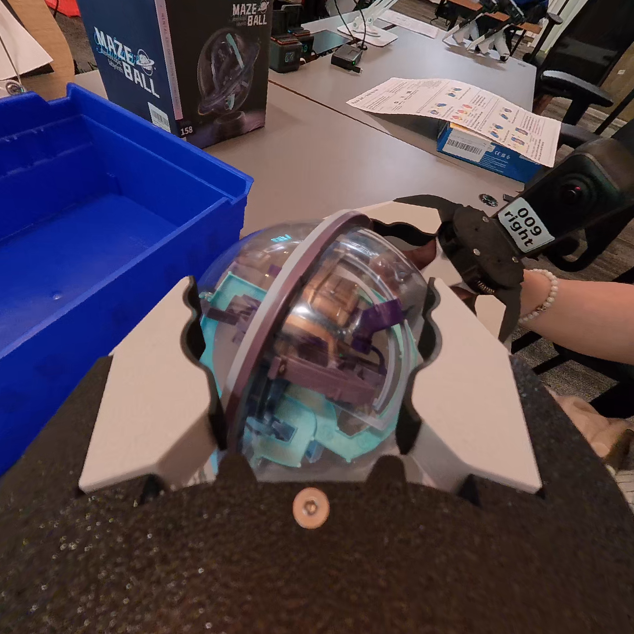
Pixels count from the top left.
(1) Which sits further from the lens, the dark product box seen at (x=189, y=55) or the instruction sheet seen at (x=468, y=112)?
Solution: The instruction sheet.
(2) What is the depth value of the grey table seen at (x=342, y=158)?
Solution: 0.492 m.
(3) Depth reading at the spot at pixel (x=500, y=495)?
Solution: 0.058 m.
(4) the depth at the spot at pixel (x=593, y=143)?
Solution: 0.171 m.
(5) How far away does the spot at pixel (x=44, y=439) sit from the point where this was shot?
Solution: 0.065 m.
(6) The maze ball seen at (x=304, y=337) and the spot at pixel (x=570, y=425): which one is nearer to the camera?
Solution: The spot at pixel (x=570, y=425).
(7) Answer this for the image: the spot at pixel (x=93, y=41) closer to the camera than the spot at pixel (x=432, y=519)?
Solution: No.
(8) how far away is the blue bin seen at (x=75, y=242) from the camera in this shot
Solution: 0.292 m.
